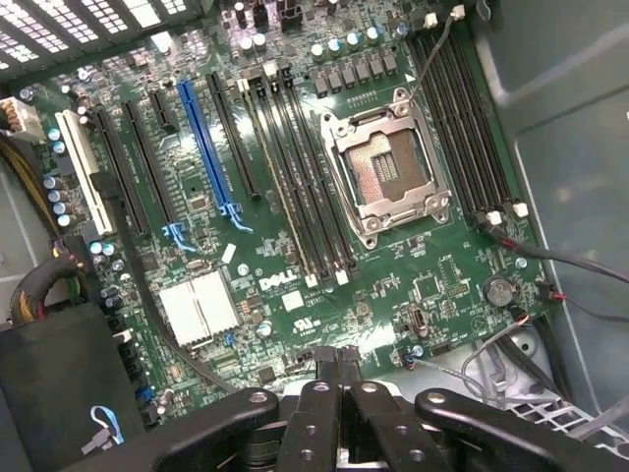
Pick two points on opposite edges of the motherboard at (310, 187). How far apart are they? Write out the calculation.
Real size: about 31.0 cm
Edges: (90, 256), (499, 128)
Apparent size = sqrt((499 - 90)^2 + (256 - 128)^2) = 429 px
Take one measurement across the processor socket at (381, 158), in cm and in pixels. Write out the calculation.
Real size: about 8.3 cm
Edges: (366, 112), (404, 222)
Apparent size = sqrt((404 - 366)^2 + (222 - 112)^2) = 116 px
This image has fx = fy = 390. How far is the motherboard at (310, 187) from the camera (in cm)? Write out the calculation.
Distance = focal length * real size / apparent size = 390 * 31.0 / 429 = 28.2 cm
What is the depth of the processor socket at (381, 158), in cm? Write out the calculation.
Distance = focal length * real size / apparent size = 390 * 8.3 / 116 = 27.9 cm
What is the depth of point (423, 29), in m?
0.261
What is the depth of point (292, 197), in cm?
27.5
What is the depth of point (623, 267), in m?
0.221
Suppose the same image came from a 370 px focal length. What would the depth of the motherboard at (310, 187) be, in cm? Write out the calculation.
Distance = focal length * real size / apparent size = 370 * 31.0 / 429 = 26.7 cm
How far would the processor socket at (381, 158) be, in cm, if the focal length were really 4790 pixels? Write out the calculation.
Distance = focal length * real size / apparent size = 4790 * 8.3 / 116 = 342.7 cm
